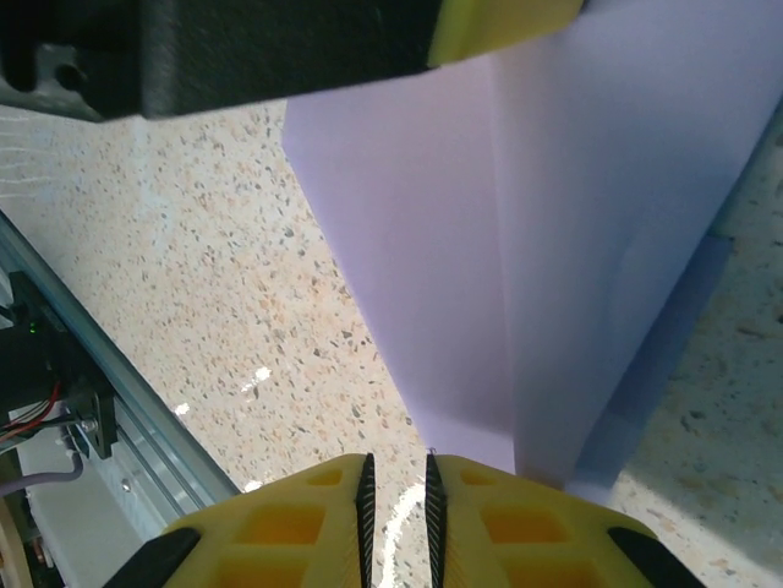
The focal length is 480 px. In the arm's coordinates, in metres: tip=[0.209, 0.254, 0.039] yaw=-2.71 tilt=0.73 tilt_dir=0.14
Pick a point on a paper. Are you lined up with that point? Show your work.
Paper: at (551, 221)
Going straight down, the gripper lands at: (486, 414)
Error right in the picture ≈ 0.014 m
Error up in the picture ≈ 0.047 m
Picture right, in the arm's axes = (cos(yaw), sin(yaw)) = (cos(-2.71), sin(-2.71)) = (-0.908, -0.418)
Picture up, in the arm's axes = (-sin(yaw), cos(yaw)) = (0.418, -0.908)
Move = error right · picture right + error up · picture up = 0.014 · (-0.908, -0.418) + 0.047 · (0.418, -0.908) = (0.007, -0.049) m
New position = tip + move = (0.209, 0.254) + (0.007, -0.049) = (0.216, 0.205) m
Length of the move = √(0.007² + (-0.049)²) = 0.049 m
Lined up (within 0.02 m)? 0.049 ≥ 0.02, so no
